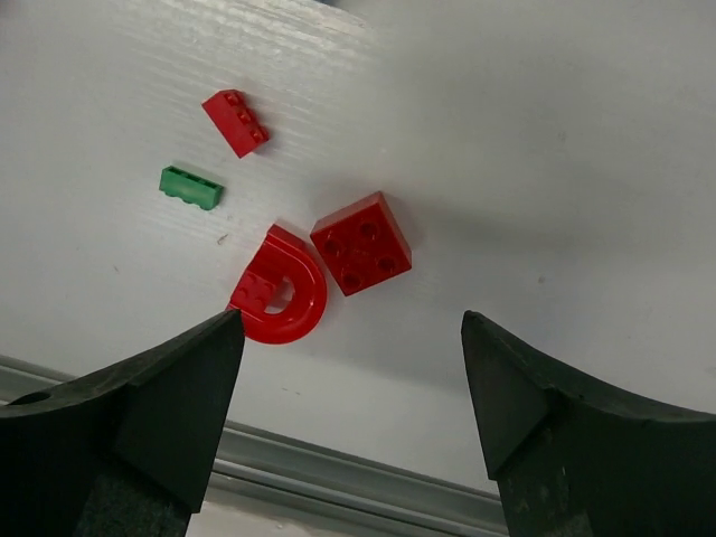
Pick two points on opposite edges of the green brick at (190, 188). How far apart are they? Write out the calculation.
True size: about 2.6 cm
Opposite edges: (161, 177), (219, 200)
Size in the image = sqrt((219 - 161)^2 + (200 - 177)^2) = 62 px
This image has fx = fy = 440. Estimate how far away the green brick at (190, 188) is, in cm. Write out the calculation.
Depth = focal length * true size / size in the image = 440 * 2.6 / 62 = 18.5 cm
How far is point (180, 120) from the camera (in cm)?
18.0
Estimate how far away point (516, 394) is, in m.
0.094
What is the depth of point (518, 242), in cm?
19.1
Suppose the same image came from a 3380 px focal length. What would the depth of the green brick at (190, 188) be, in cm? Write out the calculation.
Depth = focal length * true size / size in the image = 3380 * 2.6 / 62 = 141.7 cm
